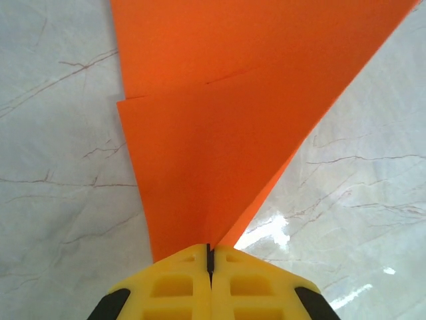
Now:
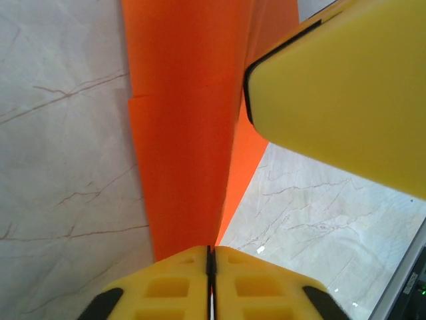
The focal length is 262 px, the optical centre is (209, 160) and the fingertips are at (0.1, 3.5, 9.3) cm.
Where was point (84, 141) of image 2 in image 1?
[101, 105]
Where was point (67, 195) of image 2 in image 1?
[90, 150]
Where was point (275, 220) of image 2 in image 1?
[328, 194]
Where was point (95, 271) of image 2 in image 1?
[118, 218]
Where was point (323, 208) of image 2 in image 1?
[411, 186]
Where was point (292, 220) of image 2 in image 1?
[357, 197]
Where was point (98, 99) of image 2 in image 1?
[112, 68]
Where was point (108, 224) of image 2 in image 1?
[127, 178]
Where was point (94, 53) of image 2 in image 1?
[106, 29]
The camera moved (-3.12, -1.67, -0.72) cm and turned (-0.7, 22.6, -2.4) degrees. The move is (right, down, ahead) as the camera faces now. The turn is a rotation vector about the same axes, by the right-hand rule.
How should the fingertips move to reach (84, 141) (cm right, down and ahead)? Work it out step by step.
Match in image 1: (101, 105)
Lens distortion: small
With the camera's turn undone = (101, 105) rotated by (0.7, -22.6, 2.4) degrees = (-50, 76)
Disparity in x = -50 − 84 = -134 px
Pixels from centre = -50 − 209 = -259 px
Depth = (focal length × move right − pixels from centre × move ahead) ÷ disparity = (262 × (-3.12) − (-259) × (-0.72)) ÷ (-134) = (-817.44 − 186.48) ÷ (-134) = -1003.92 ÷ (-134) = 7.5 cm
Right of the camera = (x − centre x) × depth ÷ focal length = (84 − 209) × 7.5 ÷ 262 = -3.6 cm
Down from the camera = (y − centre y) × depth ÷ focal length = (141 − 160) × 7.5 ÷ 262 = -0.5 cm
Offset = (right, down, depth) − fingertips = (-3.6, -0.5, 7.5) − (0.1, 3.5, 9.3) = (-3.7, -4.0, -1.8) cm
Between the fingers? no
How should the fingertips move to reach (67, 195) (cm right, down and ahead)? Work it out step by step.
Match in image 1: (90, 150)
Lens distortion: small
With the camera's turn undone = (90, 150) rotated by (0.7, -22.6, 2.4) degrees = (-71, 134)
Disparity in x = -71 − 67 = -138 px
Pixels from centre = -71 − 209 = -280 px
Depth = (focal length × move right − pixels from centre × move ahead) ÷ disparity = (262 × (-3.12) − (-280) × (-0.72)) ÷ (-138) = (-817.44 − 201.6) ÷ (-138) = -1019.04 ÷ (-138) = 7.4 cm
Right of the camera = (x − centre x) × depth ÷ focal length = (67 − 209) × 7.4 ÷ 262 = -4.0 cm
Down from the camera = (y − centre y) × depth ÷ focal length = (195 − 160) × 7.4 ÷ 262 = 1.0 cm
Offset = (right, down, depth) − fingertips = (-4.0, 1.0, 7.4) − (0.1, 3.5, 9.3) = (-4.1, -2.5, -1.9) cm
Between the fingers? no
